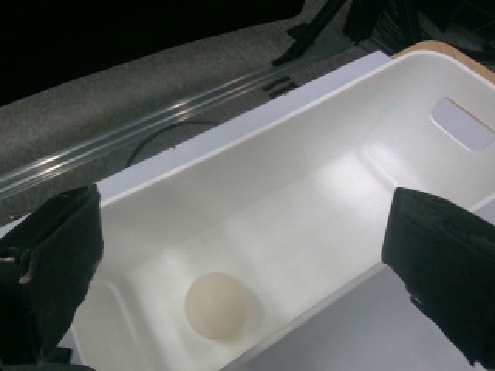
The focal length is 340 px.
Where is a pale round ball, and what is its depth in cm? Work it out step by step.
Position in the image: (214, 305)
Edges: (218, 272), (218, 339)
Apparent span = 339 - 272 = 67 px
Actual span ≈ 4.3 cm
Distance from the camera = focal length * actual span / apparent span = 340 * 4.3 / 67 = 21.8 cm
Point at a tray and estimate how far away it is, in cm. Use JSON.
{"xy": [313, 186], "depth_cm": 27.5}
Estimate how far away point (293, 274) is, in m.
0.240
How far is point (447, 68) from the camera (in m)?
0.211
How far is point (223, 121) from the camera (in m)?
1.190
